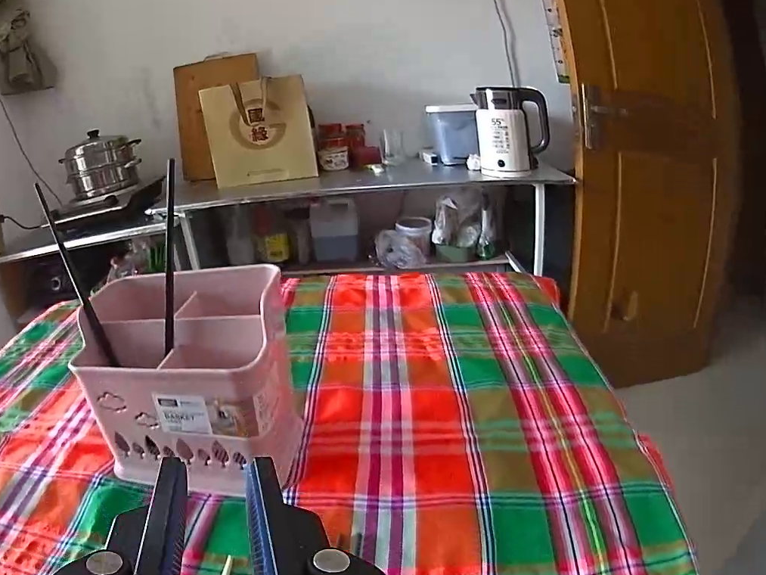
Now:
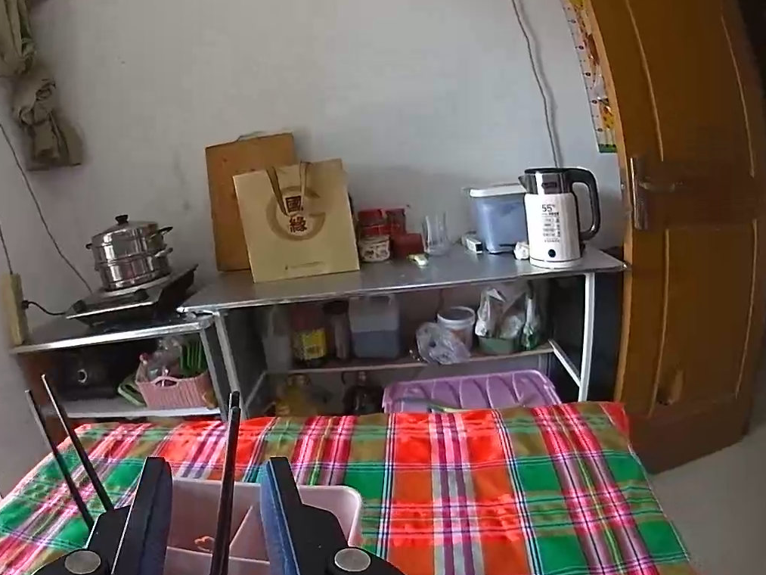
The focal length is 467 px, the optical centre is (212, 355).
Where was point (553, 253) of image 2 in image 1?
[502, 164]
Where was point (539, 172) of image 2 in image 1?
[489, 89]
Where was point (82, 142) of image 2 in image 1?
[55, 67]
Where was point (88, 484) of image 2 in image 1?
[63, 341]
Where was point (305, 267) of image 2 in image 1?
[266, 174]
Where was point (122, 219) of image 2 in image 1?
[93, 134]
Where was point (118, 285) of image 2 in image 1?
[89, 194]
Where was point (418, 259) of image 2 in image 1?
[375, 168]
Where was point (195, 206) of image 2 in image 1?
[163, 121]
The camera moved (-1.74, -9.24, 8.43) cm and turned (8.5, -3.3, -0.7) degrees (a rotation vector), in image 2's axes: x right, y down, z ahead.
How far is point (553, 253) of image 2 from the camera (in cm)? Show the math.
Same point in image 1: (502, 164)
Lens distortion: too large to triangulate
Estimated depth ≈ 87.1 cm
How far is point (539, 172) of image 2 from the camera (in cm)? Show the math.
Same point in image 1: (489, 89)
Lens distortion: too large to triangulate
Estimated depth ≈ 84.0 cm
